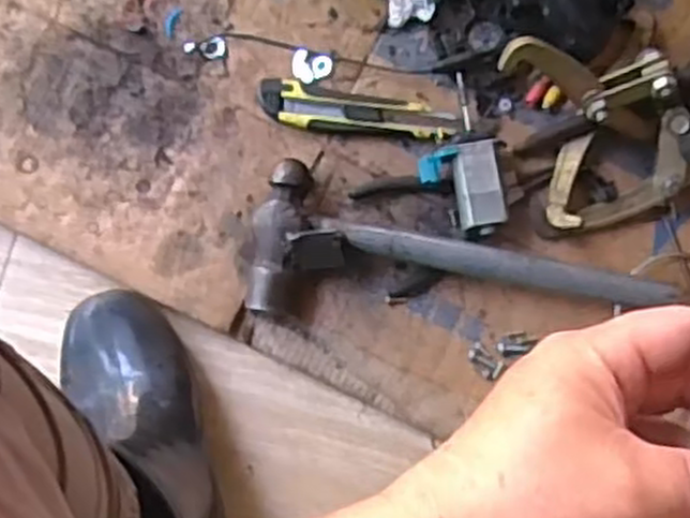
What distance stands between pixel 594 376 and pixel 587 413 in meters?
0.014

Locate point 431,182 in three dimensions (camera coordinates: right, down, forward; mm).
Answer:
(68, -60, 675)

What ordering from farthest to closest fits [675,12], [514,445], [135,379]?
[675,12], [135,379], [514,445]

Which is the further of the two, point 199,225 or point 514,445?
point 199,225

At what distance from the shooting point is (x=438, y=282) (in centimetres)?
68.8

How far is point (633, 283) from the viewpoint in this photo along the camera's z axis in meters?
0.639

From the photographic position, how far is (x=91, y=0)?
743 mm

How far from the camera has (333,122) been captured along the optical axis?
702 millimetres

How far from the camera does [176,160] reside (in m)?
0.718

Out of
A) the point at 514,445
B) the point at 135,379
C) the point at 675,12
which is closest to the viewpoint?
the point at 514,445

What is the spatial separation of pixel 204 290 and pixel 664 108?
0.389 m

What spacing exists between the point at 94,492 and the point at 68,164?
36.7 cm

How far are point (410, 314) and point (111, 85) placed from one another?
1.037 ft

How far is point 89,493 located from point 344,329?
0.973 ft

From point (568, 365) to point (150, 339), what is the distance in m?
0.444

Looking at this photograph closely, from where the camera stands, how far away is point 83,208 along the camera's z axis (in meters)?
0.712

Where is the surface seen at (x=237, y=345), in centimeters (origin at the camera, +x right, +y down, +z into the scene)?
(-8.6, 7.0, 69.5)

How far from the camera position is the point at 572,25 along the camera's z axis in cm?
66.4

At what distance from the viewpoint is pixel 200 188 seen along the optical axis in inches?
28.00

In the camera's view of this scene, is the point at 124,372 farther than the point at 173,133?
No

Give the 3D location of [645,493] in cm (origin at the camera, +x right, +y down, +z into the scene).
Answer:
(9.0, 7.1, 25.3)

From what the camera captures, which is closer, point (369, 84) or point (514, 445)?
point (514, 445)

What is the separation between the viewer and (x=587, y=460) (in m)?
0.251
